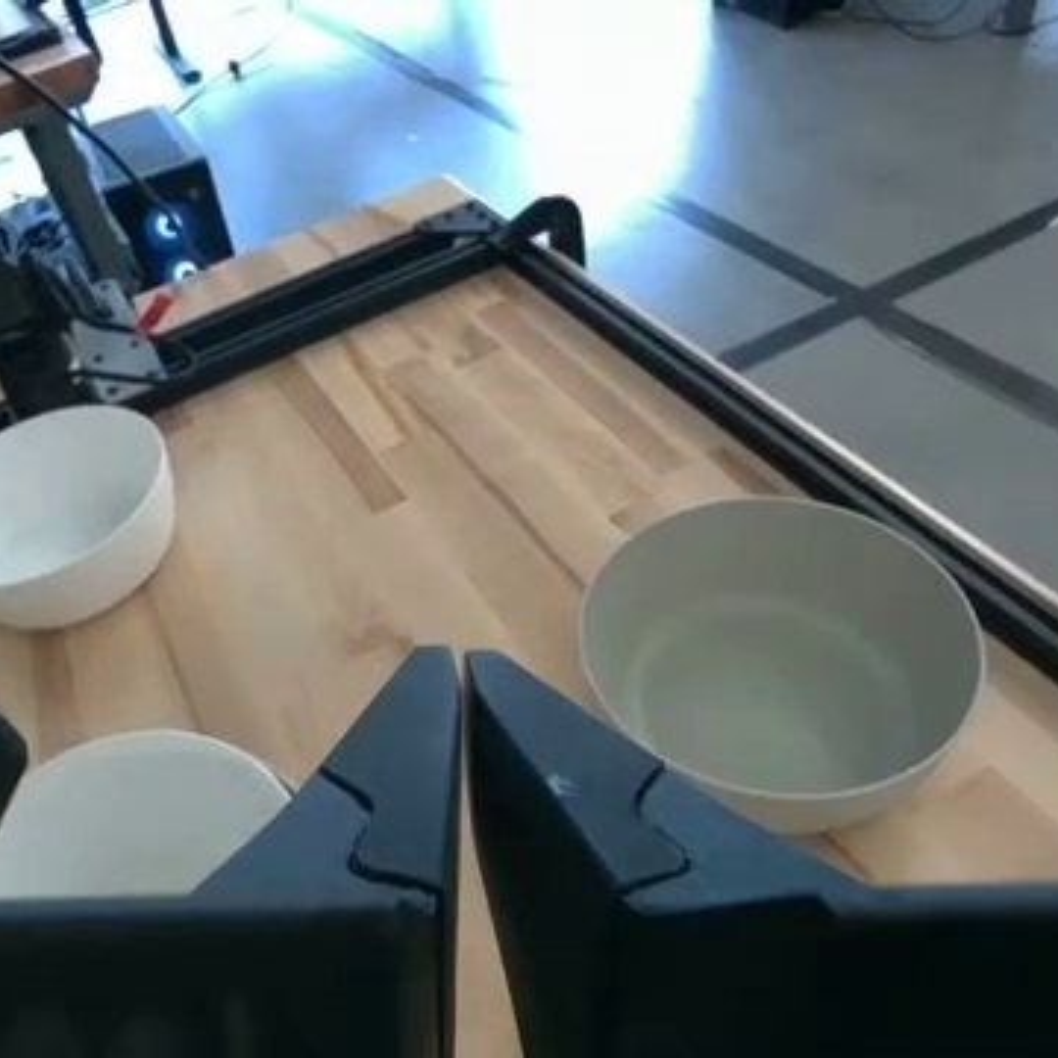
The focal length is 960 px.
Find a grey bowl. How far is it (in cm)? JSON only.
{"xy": [783, 648], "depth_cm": 45.7}
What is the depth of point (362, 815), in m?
0.067
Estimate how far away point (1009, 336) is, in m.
1.885
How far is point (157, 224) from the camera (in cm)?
204.6
